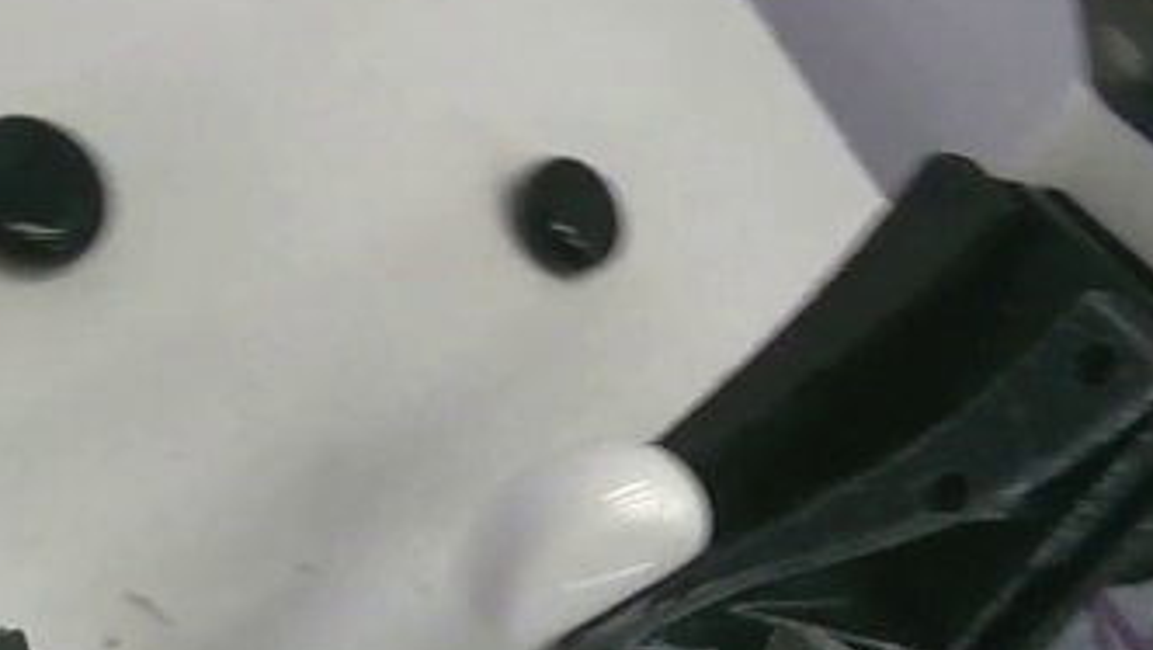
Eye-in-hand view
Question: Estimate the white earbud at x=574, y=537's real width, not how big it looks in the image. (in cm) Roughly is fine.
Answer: 3 cm

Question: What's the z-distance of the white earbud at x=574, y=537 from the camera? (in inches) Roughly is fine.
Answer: 10 in

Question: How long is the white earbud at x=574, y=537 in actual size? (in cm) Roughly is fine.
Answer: 5 cm

